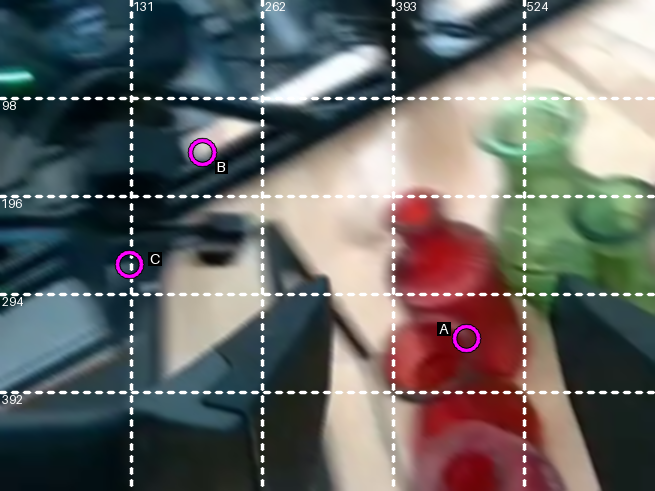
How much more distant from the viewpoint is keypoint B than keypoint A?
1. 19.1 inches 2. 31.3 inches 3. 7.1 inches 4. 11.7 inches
1.
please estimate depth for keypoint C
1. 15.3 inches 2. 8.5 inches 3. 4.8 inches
1.
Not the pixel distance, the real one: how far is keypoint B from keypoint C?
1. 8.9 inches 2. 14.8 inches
2.
